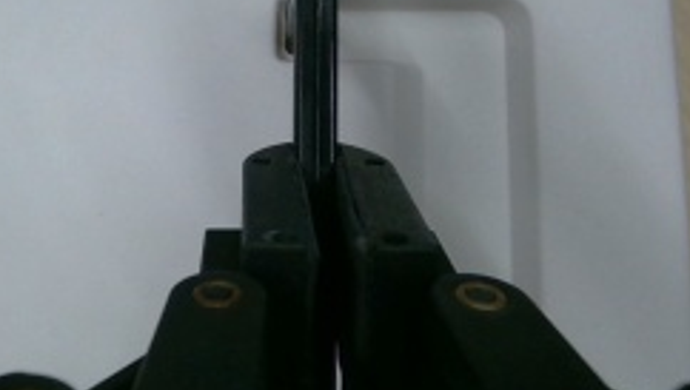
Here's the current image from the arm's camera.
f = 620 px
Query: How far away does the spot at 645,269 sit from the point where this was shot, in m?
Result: Its depth is about 0.138m.
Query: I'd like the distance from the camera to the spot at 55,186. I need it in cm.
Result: 13.4cm, roughly.
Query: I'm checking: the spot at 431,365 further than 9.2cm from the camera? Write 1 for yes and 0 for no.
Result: 0
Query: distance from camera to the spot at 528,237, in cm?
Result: I'd say 13.8cm.
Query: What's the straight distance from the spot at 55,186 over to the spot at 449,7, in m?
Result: 0.097m or so.
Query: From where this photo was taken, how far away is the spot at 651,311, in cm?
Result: The depth is 13.9cm.
